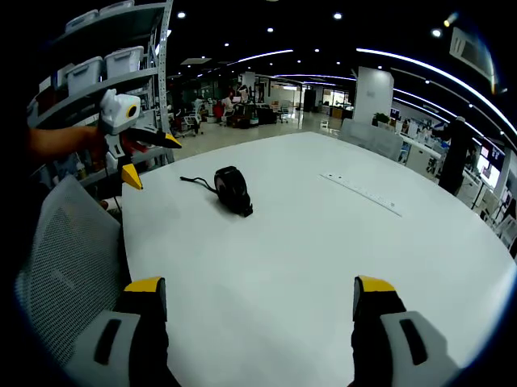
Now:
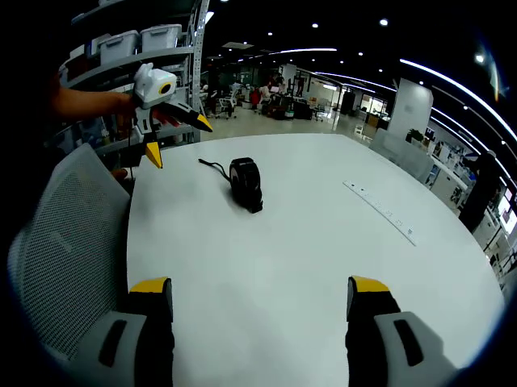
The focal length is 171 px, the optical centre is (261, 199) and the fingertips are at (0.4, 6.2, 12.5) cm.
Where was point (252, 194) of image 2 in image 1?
[241, 200]
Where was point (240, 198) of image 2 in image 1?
[230, 205]
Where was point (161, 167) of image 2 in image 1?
[141, 188]
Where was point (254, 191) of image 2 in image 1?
[243, 196]
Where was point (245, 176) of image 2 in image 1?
[231, 183]
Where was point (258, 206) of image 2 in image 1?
[249, 210]
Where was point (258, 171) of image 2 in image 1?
[242, 177]
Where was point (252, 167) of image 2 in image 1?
[237, 174]
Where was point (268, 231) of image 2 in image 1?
[260, 233]
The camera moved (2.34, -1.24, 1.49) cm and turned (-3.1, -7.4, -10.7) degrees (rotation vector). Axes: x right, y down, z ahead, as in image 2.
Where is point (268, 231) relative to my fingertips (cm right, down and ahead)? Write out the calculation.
Same point in image 1: (260, 233)
Lens distortion: small
With the camera's turn undone = (260, 233) rotated by (3.1, 7.4, 10.7) degrees = (277, 225)
Shift in x = 277 - 268 = 9 px, too small to triangulate
Depth by eye ≈ 31.1 cm
Right of the camera ≈ 1.3 cm
Down from the camera ≈ 6.0 cm
From the fingertips = (right, down, depth) - fingertips = (1.3, 6.0, 31.1) - (0.4, 6.2, 12.5) = (0.9, -0.2, 18.6) cm
Between the fingers? no
